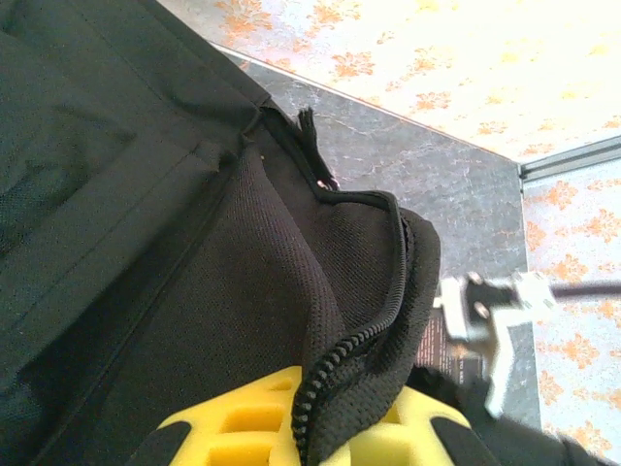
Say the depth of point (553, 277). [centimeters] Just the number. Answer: 70.8
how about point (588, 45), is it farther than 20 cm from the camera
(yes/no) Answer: yes
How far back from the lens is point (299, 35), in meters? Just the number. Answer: 0.409
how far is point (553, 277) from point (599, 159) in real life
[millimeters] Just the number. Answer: 220
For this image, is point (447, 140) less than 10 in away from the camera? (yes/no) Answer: no
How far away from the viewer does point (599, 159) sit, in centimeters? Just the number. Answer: 65.2
